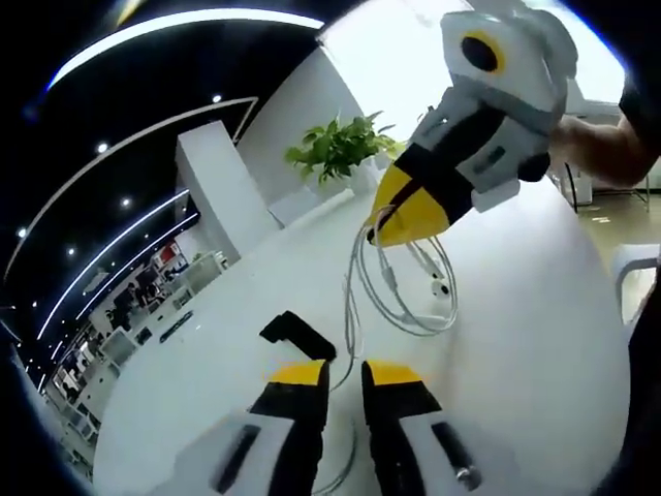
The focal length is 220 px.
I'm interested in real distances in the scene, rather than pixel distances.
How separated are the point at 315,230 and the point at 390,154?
510mm

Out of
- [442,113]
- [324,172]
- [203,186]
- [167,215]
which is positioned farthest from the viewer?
[167,215]

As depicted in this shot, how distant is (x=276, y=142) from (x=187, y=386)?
335.9 cm

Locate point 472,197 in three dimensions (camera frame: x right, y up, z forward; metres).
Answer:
(0.073, 0.035, 0.101)

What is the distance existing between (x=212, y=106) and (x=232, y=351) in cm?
313.9

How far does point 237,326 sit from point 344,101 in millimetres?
2545

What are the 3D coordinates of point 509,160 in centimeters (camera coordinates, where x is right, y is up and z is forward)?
(9.4, 5.6, 8.4)

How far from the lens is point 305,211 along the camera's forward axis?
1.471 metres

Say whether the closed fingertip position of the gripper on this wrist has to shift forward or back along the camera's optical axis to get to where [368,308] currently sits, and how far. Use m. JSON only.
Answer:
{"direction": "forward", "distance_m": 0.065}

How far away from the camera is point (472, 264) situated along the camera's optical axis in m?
0.166

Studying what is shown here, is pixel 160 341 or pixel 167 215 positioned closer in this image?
pixel 160 341

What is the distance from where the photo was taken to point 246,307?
1.131 feet

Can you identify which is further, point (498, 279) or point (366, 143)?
point (366, 143)

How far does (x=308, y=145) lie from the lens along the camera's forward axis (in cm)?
83.2

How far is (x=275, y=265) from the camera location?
1.645ft

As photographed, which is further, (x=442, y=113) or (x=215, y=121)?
(x=215, y=121)

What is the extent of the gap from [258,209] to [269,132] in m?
1.269

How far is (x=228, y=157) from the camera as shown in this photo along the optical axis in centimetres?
237.2

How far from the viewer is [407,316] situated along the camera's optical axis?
6.10 inches

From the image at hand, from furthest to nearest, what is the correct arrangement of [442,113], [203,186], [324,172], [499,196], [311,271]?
[203,186], [324,172], [311,271], [442,113], [499,196]

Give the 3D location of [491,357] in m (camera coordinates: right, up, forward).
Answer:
(0.083, -0.052, 0.091)

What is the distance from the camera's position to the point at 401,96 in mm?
1657

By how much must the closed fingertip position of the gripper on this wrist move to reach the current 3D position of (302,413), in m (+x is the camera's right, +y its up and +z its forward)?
(-0.011, -0.002, -0.063)

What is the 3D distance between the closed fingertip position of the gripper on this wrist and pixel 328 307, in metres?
0.100

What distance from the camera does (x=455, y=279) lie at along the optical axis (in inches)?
6.35

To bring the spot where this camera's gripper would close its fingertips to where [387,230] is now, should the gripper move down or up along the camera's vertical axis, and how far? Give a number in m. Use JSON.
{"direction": "up", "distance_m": 0.069}

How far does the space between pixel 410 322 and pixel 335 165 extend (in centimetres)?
74.0
